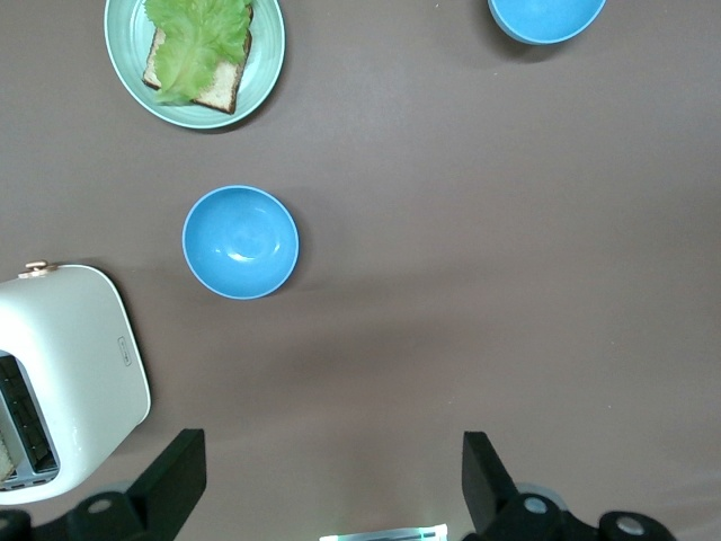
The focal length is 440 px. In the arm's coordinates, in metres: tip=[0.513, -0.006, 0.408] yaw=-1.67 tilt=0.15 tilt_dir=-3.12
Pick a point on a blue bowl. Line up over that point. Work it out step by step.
Blue bowl: at (241, 242)
Where the gripper would land: (349, 247)
Gap right in the picture ≈ -0.137 m
Gap up in the picture ≈ 0.011 m
Picture right, in the arm's axes = (cos(yaw), sin(yaw)) = (cos(-1.67), sin(-1.67)) = (-0.099, -0.995)
Picture up, in the arm's axes = (-sin(yaw), cos(yaw)) = (0.995, -0.099)
Move = gap right × picture right + gap up × picture up = -0.137 × (-0.099, -0.995) + 0.011 × (0.995, -0.099) = (0.025, 0.135) m
New position = tip + move = (0.513, -0.006) + (0.025, 0.135) = (0.538, 0.129) m
Distance to move = √(0.025² + 0.135²) = 0.137 m
Lined up already (within 0.02 m)? 0.137 ≥ 0.02, so no
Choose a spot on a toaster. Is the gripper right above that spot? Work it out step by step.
Toaster: at (73, 382)
Where the gripper would land: (349, 247)
Gap right in the picture ≈ -0.281 m
Gap up in the picture ≈ -0.105 m
Picture right, in the arm's axes = (cos(yaw), sin(yaw)) = (cos(-1.67), sin(-1.67)) = (-0.099, -0.995)
Picture up, in the arm's axes = (-sin(yaw), cos(yaw)) = (0.995, -0.099)
Move = gap right × picture right + gap up × picture up = -0.281 × (-0.099, -0.995) + (-0.105) × (0.995, -0.099) = (-0.077, 0.290) m
New position = tip + move = (0.513, -0.006) + (-0.077, 0.290) = (0.436, 0.284) m
Distance to move = √((-0.077)² + 0.290²) = 0.300 m
Lined up (within 0.02 m)? 0.300 ≥ 0.02, so no
